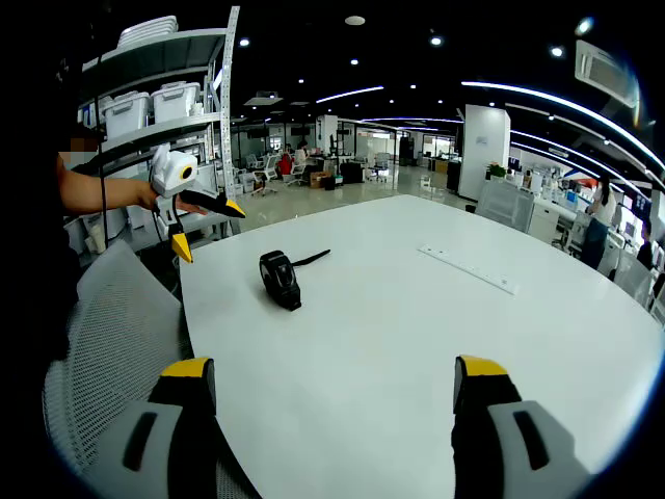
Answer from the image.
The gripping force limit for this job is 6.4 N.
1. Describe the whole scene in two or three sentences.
A white table with a black handheld item and a thin white strip on it stands in a large open-plan office with a dark ceiling and bright linear lights. A person on the left holds a white gripper device with yellow tips, next to metal shelves stacked with white bins. Desks, chairs and a few people can be seen in the background.
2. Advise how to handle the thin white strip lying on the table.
Grip it gently across its narrow width and lift it slowly so it doesn't bend.
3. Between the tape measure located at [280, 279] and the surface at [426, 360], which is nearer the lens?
The surface at [426, 360]
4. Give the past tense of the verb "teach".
Taught
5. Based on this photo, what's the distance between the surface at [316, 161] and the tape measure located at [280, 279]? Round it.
5.07 metres
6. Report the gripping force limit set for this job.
6.4 N
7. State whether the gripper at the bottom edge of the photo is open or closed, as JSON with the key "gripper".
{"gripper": "open"}
